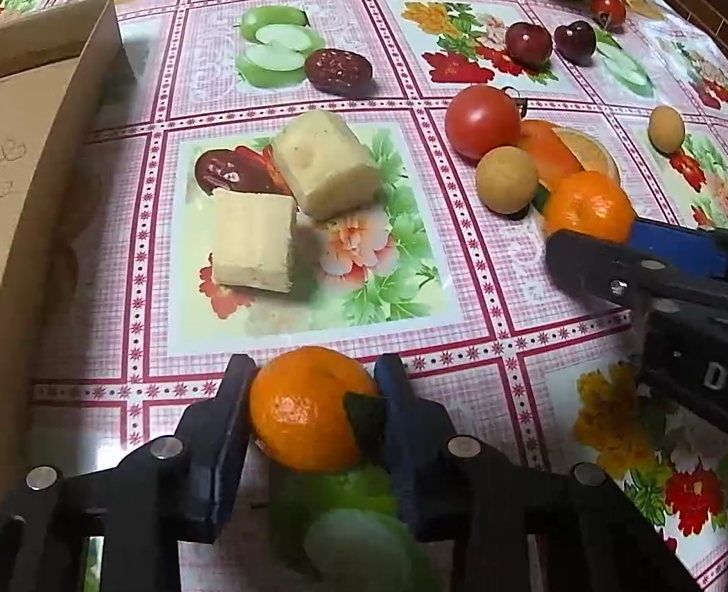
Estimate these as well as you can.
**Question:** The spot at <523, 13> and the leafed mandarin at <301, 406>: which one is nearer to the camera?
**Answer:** That's the leafed mandarin at <301, 406>.

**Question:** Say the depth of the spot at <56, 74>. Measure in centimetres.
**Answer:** The spot at <56, 74> sits about 17.7 centimetres away.

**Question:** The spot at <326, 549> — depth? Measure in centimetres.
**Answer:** Looks like 10.7 centimetres.

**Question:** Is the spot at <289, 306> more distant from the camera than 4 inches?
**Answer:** Yes

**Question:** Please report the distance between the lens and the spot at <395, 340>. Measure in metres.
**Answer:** It's 0.138 metres away.

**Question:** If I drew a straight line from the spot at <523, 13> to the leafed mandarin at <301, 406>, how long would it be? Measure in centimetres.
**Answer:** 30.4 centimetres or so.

